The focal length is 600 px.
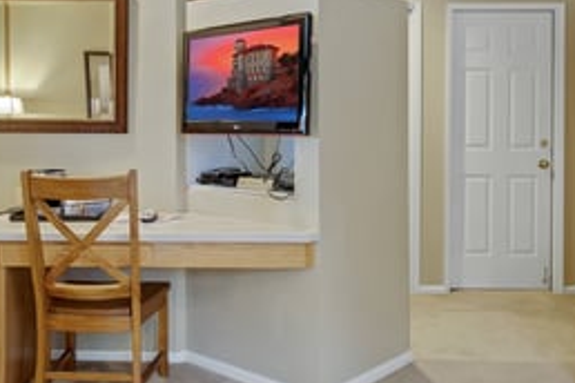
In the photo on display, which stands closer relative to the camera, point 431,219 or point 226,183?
point 226,183

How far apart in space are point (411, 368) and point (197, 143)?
1.58m

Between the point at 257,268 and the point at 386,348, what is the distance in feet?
2.82

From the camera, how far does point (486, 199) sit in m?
4.49

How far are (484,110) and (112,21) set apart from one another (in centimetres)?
276

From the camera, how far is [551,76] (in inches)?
173

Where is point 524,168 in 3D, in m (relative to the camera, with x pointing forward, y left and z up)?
(4.47, -1.69, 0.18)

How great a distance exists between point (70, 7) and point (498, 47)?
118 inches

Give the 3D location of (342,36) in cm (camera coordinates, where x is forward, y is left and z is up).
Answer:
(265, -23, 69)

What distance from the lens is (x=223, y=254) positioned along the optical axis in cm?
258

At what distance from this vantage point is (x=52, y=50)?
9.57 feet

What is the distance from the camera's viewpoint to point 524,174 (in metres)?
4.47

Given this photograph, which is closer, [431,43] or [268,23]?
[268,23]

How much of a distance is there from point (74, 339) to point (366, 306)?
4.68 ft

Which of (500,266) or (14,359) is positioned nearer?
(14,359)

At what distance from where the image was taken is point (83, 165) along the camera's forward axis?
9.84 ft

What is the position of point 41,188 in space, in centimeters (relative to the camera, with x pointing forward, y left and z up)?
(229, 97, 2)

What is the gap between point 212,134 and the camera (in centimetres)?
294

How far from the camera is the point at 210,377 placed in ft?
9.60

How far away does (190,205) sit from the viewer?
312 centimetres

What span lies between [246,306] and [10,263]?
1.08 meters
